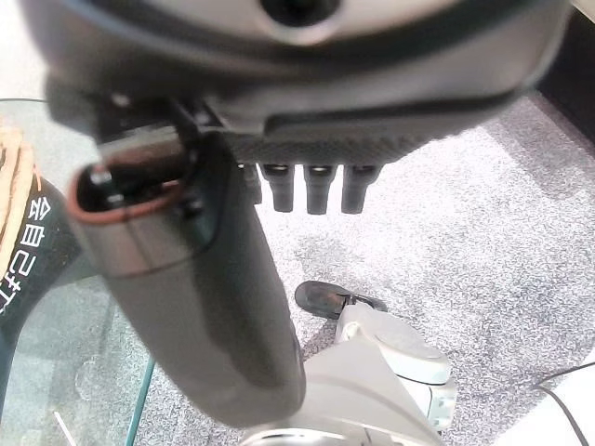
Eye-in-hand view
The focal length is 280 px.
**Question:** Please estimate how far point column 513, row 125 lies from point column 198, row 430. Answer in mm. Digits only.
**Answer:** 912

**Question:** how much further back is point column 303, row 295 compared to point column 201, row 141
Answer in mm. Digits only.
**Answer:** 501

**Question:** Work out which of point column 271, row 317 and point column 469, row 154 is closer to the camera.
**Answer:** point column 271, row 317

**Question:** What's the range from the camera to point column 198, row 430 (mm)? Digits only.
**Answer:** 558

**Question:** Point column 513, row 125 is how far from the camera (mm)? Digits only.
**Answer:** 605

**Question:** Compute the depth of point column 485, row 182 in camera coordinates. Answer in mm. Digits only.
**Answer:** 591

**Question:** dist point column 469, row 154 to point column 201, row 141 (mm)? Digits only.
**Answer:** 683

